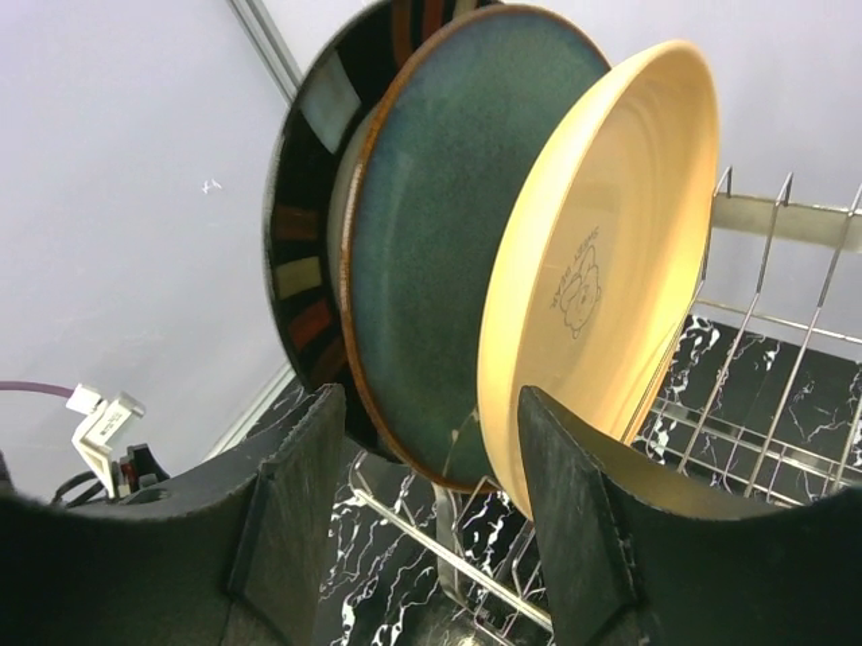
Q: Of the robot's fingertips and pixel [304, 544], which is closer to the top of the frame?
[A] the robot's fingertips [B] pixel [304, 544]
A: [A]
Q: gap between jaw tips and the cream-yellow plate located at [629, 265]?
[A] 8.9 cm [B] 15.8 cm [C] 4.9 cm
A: [B]
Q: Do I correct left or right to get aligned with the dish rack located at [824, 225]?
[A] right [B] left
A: [A]
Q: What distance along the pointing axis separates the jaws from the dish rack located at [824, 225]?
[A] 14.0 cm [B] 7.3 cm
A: [A]
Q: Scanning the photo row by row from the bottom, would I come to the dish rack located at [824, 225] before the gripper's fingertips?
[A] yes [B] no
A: [B]
